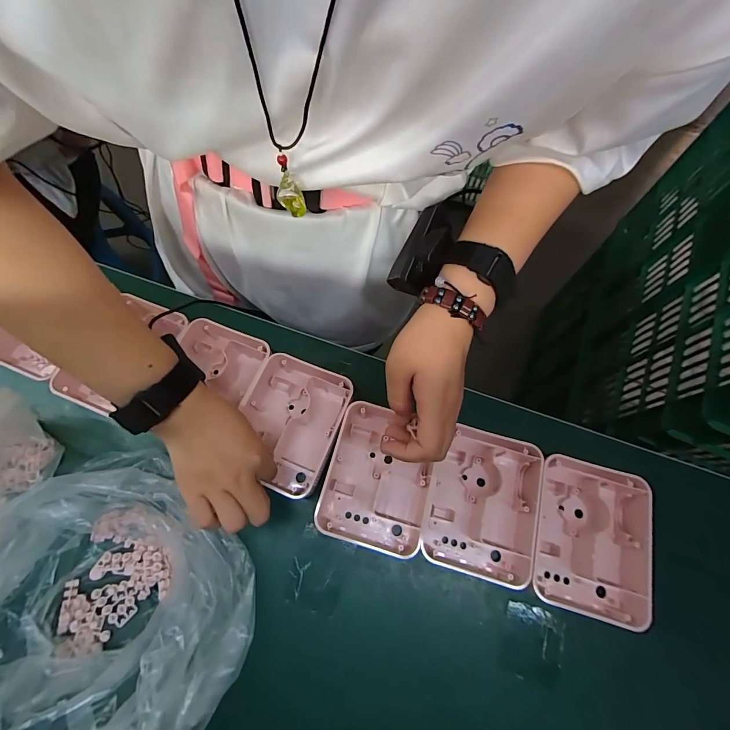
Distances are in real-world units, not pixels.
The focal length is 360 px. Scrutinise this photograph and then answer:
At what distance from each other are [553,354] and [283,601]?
0.957 m

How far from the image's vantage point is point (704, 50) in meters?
0.168

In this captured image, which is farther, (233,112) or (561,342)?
(561,342)

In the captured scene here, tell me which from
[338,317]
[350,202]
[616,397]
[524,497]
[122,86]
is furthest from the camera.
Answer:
[616,397]

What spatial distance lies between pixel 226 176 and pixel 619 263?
2.861ft

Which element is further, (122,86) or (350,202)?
(350,202)

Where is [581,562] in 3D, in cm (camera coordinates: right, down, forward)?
(20.1, 18.4, 33.3)

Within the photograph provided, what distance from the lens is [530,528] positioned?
0.343 m

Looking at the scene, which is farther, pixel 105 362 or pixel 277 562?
pixel 277 562

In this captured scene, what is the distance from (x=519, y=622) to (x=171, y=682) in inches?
11.38

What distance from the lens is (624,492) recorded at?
356mm

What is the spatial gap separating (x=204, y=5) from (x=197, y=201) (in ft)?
0.645

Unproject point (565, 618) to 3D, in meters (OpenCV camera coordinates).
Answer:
(0.184, 0.233, 0.330)

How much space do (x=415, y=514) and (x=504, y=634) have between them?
0.130 metres

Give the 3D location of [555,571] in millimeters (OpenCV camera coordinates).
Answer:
(182, 197, 342)

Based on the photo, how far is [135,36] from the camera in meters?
0.150

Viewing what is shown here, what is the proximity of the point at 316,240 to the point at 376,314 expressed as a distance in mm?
128

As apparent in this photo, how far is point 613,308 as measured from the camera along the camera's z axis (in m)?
0.744

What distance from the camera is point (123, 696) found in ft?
0.811

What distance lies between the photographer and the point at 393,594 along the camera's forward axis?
0.346m

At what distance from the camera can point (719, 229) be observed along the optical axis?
0.524m

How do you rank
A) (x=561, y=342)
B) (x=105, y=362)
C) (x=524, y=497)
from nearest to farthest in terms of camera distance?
(x=105, y=362) → (x=524, y=497) → (x=561, y=342)

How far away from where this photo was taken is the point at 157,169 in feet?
1.113
